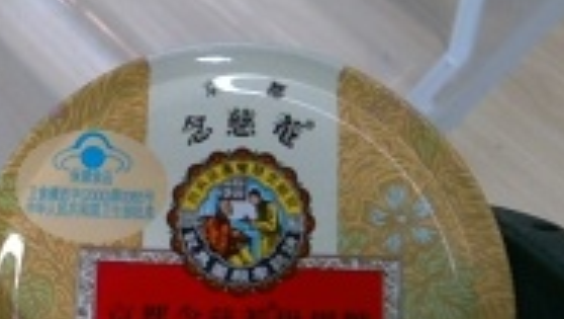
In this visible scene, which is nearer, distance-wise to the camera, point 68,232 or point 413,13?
point 68,232

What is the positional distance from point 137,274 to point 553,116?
25.3 cm

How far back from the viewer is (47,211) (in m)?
0.069

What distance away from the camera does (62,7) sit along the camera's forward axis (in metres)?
0.260

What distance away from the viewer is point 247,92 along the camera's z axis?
0.075 metres

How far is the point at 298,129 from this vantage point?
7.6cm

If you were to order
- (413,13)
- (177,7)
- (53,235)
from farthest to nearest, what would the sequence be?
(413,13)
(177,7)
(53,235)

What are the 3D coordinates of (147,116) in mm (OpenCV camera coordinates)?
(-15, -5, 73)

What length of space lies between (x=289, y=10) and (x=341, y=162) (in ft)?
0.704

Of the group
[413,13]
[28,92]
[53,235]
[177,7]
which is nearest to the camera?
[53,235]

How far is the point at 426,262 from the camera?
7.6 centimetres

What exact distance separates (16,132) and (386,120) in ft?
0.641

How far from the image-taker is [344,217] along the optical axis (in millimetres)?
75

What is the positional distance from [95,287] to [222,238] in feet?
0.049

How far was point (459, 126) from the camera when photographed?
279 mm

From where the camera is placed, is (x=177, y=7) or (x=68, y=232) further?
(x=177, y=7)

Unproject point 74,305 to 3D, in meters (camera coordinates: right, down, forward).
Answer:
(-0.022, 0.016, 0.068)

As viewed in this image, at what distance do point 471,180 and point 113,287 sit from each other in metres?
0.042

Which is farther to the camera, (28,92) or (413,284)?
(28,92)

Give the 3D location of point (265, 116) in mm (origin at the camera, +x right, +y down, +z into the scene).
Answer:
(-2, -5, 75)

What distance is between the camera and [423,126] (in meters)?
0.079

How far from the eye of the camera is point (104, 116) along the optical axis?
0.072 metres
